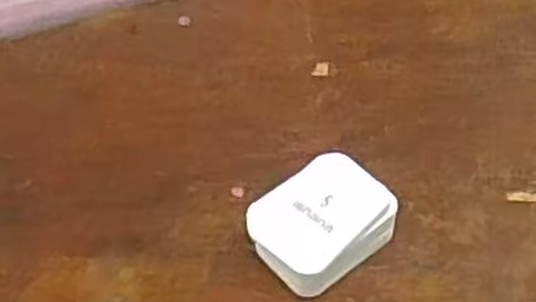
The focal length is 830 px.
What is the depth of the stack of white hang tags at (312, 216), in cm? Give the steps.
Edges: (267, 266), (380, 181)
Physical span ≈ 7.8 cm
Span in the image = sqrt((380 - 267)^2 + (266 - 181)^2) = 141 px
Distance = focal length * physical span / span in the image = 830 * 7.8 / 141 = 45.9 cm
